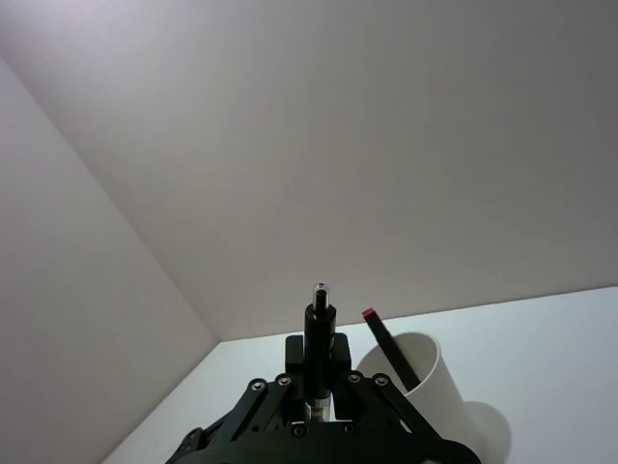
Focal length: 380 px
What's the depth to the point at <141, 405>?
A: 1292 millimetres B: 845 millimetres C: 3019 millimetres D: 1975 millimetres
B
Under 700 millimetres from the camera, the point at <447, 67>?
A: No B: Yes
B
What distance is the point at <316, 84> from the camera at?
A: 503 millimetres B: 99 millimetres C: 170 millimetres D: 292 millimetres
A
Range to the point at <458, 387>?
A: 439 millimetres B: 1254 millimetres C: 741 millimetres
A
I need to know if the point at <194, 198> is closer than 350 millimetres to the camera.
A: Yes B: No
B
